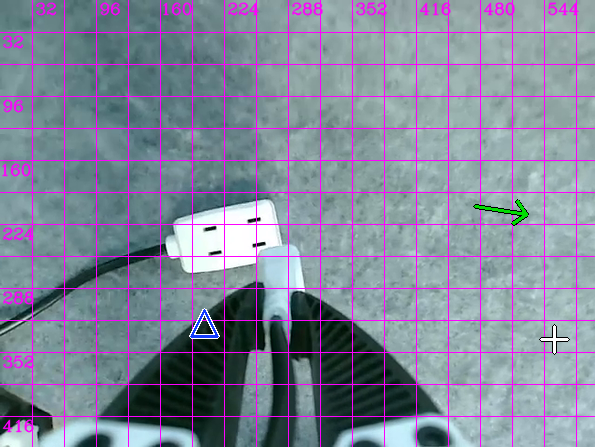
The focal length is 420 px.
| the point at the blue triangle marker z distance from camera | 4.3 inches. |
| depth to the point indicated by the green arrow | 8.5 inches. |
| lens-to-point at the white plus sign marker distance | 8.7 inches. |
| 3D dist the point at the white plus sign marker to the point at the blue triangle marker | 7.7 inches. |
